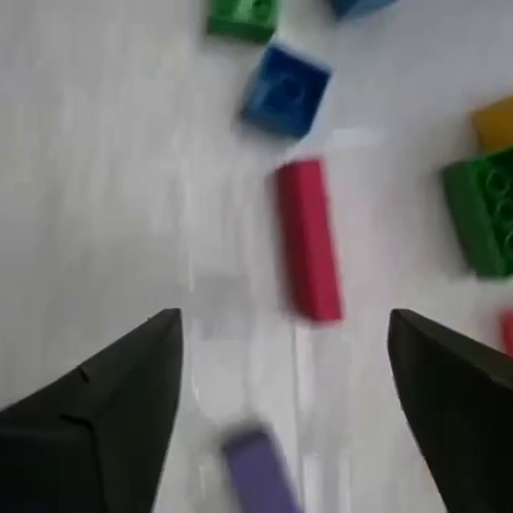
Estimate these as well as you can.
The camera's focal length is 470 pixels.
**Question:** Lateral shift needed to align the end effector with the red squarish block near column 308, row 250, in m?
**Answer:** right: 0.020 m

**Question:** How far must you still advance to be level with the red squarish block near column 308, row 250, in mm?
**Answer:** roughly 104 mm

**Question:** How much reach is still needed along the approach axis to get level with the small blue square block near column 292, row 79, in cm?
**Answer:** roughly 13.4 cm

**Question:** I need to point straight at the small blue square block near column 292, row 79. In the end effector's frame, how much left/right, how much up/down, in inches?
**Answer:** right: 0.5 in, up: 2.3 in

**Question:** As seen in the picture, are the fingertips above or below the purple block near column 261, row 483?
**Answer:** above

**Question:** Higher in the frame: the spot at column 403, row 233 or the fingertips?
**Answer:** the spot at column 403, row 233

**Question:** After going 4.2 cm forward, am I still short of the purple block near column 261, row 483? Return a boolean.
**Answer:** true

